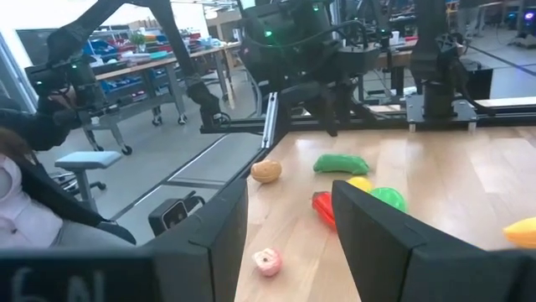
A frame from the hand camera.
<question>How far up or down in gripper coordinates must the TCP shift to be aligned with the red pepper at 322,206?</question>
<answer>down 146 millimetres</answer>
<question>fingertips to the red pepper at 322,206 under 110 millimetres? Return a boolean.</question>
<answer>false</answer>
